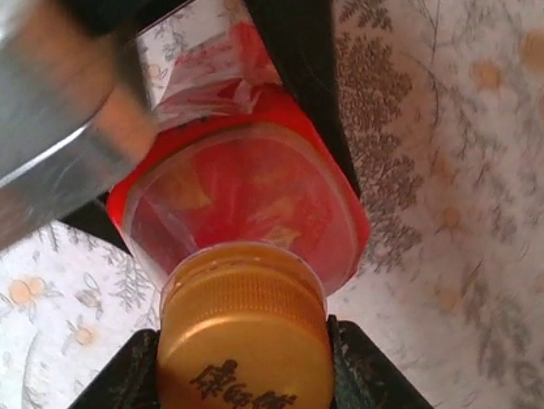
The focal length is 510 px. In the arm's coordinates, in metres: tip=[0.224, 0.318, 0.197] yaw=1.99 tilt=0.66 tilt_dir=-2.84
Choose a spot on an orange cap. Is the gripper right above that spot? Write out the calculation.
Orange cap: pixel (243, 348)
Going straight down, the gripper lands at: (242, 350)
Error right in the picture ≈ -0.001 m
Error up in the picture ≈ 0.002 m
Picture right, in the arm's axes = (cos(yaw), sin(yaw)) = (cos(1.99), sin(1.99)) = (-0.407, 0.913)
Picture up, in the arm's axes = (-sin(yaw), cos(yaw)) = (-0.913, -0.407)
Move = error right * picture right + error up * picture up = -0.001 * (-0.407, 0.913) + 0.002 * (-0.913, -0.407) = (-0.001, -0.002) m
New position = tip + move = (0.224, 0.318) + (-0.001, -0.002) = (0.223, 0.316) m
Distance to move = sqrt((-0.001)^2 + (-0.002)^2) = 0.002 m
Lined up (within 0.02 m)? 0.002 < 0.02, so yes
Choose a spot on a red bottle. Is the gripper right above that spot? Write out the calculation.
Red bottle: pixel (249, 195)
Going straight down, the gripper lands at: (242, 350)
Error right in the picture ≈ 0.003 m
Error up in the picture ≈ 0.031 m
Picture right, in the arm's axes = (cos(yaw), sin(yaw)) = (cos(1.99), sin(1.99)) = (-0.407, 0.913)
Picture up, in the arm's axes = (-sin(yaw), cos(yaw)) = (-0.913, -0.407)
Move = error right * picture right + error up * picture up = 0.003 * (-0.407, 0.913) + 0.031 * (-0.913, -0.407) = (-0.030, -0.010) m
New position = tip + move = (0.224, 0.318) + (-0.030, -0.010) = (0.194, 0.308) m
Distance to move = sqrt((-0.030)^2 + (-0.010)^2) = 0.032 m
Lined up (within 0.02 m)? 0.032 >= 0.02, so no
